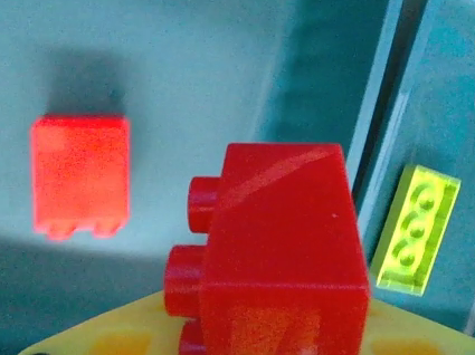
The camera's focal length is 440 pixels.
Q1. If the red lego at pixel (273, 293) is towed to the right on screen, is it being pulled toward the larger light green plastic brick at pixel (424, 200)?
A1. yes

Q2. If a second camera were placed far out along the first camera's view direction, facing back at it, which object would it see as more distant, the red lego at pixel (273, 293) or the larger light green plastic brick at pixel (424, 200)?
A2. the red lego

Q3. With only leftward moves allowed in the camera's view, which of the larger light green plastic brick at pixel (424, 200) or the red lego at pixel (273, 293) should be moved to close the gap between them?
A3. the larger light green plastic brick

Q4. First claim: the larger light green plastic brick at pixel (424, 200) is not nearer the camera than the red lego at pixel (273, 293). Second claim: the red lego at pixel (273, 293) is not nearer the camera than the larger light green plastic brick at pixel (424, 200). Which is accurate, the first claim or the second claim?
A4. the first claim

